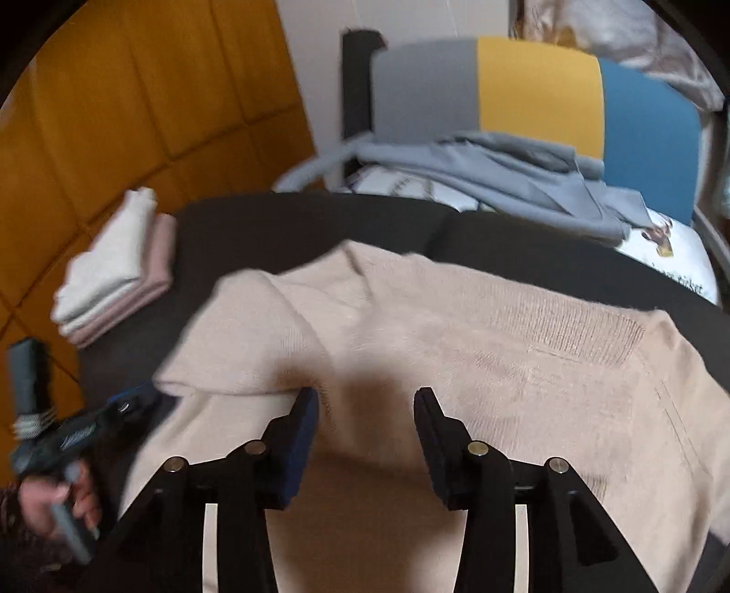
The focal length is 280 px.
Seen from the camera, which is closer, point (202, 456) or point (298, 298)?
point (202, 456)

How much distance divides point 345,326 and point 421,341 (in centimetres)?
5.7

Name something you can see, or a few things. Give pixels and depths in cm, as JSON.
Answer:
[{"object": "beige sweater", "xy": [411, 329], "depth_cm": 19.0}]

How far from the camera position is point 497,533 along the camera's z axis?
0.043 metres

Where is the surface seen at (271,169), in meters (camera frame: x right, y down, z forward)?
(-0.425, -0.676, 1.090)

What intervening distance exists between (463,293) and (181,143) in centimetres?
105.5

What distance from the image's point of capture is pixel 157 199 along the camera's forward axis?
69.6 cm

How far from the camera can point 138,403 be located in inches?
7.99

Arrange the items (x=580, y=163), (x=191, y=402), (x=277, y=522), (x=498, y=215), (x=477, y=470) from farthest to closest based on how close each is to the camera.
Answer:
1. (x=580, y=163)
2. (x=498, y=215)
3. (x=191, y=402)
4. (x=277, y=522)
5. (x=477, y=470)

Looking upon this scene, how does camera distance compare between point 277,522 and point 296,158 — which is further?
point 296,158

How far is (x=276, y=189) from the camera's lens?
600mm

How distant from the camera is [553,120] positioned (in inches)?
18.67

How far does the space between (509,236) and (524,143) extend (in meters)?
0.464

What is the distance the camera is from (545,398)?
146 mm

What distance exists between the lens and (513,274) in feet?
0.778

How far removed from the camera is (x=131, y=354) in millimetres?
262

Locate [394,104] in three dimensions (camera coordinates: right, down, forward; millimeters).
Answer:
(96, -689, 706)

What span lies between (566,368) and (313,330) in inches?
7.20
